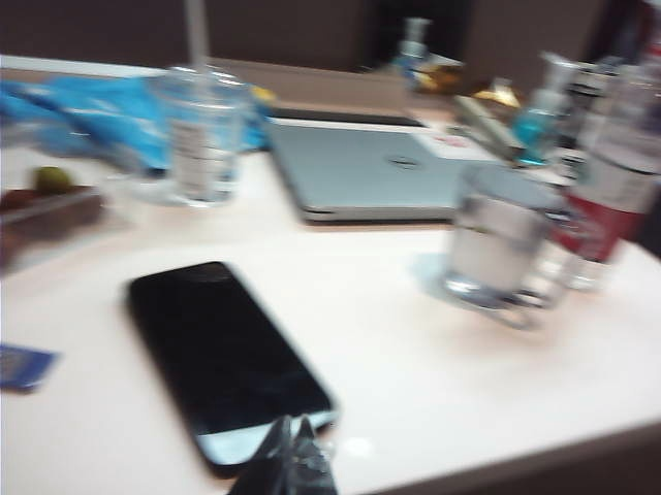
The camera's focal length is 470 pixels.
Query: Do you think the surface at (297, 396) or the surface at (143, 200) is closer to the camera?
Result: The surface at (297, 396)
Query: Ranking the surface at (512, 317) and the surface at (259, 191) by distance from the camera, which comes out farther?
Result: The surface at (259, 191)
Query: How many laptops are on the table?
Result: There is one laptop on the table.
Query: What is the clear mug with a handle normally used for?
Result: It is normally used for holding drinks.
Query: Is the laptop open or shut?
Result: The laptop is shut.
